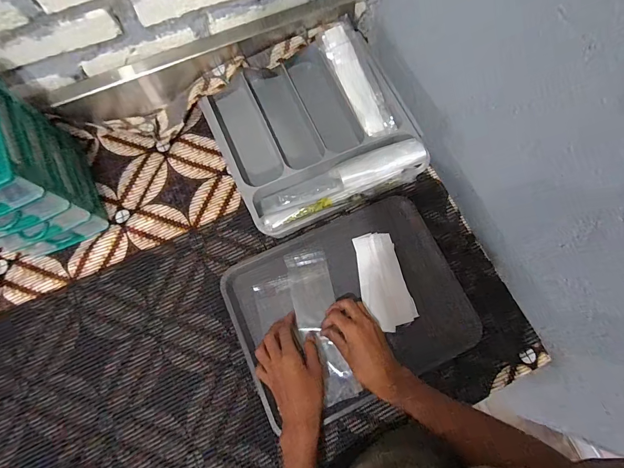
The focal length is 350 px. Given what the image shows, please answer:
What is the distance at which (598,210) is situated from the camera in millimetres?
442

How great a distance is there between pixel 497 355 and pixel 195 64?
73.6 cm

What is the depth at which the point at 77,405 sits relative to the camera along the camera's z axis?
0.551m

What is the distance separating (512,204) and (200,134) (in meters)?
0.603

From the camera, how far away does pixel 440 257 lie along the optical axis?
588 millimetres

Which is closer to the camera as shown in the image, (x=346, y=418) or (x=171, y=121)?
(x=346, y=418)

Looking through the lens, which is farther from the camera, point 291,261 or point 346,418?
point 291,261

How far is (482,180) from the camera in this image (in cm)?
65.4

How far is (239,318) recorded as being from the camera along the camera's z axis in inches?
22.50

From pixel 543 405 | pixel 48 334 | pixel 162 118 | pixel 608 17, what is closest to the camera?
pixel 608 17

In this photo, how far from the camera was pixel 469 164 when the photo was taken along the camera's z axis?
67.4cm

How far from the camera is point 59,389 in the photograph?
56.0 centimetres

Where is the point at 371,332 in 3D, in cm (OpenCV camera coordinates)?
(8.8, 14.1, 49.9)

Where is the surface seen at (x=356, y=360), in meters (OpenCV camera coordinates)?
(0.064, 0.179, 0.490)

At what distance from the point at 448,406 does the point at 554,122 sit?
413mm

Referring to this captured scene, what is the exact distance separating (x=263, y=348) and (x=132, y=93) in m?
0.526

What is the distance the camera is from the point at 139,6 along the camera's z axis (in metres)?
0.551

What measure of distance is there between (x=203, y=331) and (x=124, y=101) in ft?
1.476

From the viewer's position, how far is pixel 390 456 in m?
0.460

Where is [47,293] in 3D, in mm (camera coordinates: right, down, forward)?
(-430, 97, 605)

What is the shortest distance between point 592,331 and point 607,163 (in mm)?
306

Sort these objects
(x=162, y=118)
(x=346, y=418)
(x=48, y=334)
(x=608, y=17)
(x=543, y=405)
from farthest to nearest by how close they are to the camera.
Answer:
(x=543, y=405)
(x=162, y=118)
(x=48, y=334)
(x=346, y=418)
(x=608, y=17)

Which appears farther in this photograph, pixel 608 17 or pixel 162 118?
pixel 162 118
